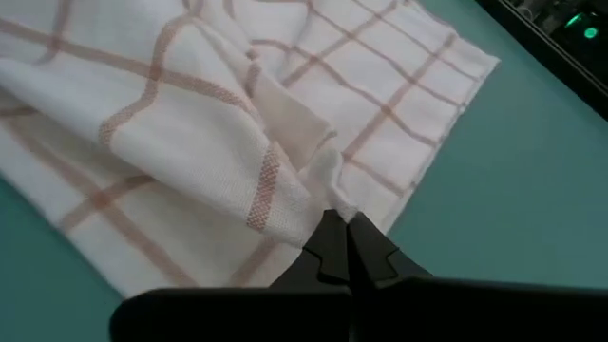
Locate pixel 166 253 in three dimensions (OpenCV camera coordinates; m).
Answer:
(-0.062, 0.036, 0.134)

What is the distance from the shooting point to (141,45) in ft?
0.497

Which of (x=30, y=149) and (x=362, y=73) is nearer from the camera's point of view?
(x=30, y=149)

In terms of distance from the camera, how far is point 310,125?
153 mm

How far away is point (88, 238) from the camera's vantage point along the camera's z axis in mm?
128

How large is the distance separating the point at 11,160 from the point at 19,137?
0.041 feet

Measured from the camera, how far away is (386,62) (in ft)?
0.844

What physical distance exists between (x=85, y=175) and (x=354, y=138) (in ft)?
0.485

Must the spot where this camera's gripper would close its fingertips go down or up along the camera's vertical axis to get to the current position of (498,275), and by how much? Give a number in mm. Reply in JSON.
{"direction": "down", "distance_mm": 41}

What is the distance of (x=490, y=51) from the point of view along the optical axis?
0.327 meters

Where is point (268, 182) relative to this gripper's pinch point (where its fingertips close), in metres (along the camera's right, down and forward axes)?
(-0.027, -0.014, 0.016)

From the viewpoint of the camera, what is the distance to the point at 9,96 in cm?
15.1

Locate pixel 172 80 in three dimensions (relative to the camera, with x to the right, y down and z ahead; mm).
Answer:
(-65, -44, 146)

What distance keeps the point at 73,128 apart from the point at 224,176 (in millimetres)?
75

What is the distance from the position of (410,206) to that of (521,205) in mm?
92

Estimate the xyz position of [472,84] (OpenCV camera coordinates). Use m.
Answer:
(0.151, -0.081, 0.280)

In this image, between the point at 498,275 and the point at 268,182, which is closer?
the point at 268,182

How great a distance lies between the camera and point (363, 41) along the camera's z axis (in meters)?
0.265

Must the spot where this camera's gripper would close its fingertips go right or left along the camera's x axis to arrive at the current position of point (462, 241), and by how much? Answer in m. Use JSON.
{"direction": "right", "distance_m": 0.080}

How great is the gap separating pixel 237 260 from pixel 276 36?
0.535 feet

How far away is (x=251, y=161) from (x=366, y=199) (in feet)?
0.254

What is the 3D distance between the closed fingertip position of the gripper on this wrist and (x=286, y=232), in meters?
0.023

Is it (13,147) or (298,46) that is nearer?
(13,147)

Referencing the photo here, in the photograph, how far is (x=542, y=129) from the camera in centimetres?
27.4

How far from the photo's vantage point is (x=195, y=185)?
4.94 inches
